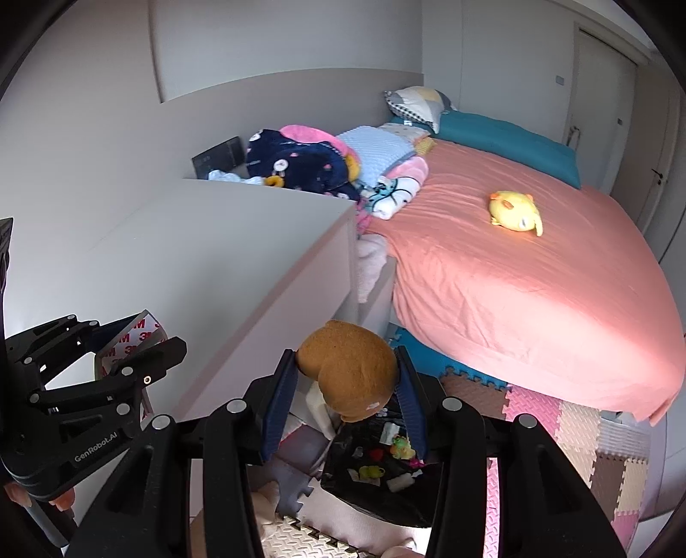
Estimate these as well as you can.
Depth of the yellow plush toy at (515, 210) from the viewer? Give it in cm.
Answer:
73.1 centimeters.
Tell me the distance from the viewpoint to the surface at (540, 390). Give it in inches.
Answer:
30.0 inches.
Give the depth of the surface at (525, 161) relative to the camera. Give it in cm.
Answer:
128.4 centimeters.
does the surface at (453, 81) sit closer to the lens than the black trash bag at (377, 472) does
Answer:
Nope.
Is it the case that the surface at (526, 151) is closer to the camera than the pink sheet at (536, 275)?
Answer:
Nope.
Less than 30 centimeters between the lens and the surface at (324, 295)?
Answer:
Nope.
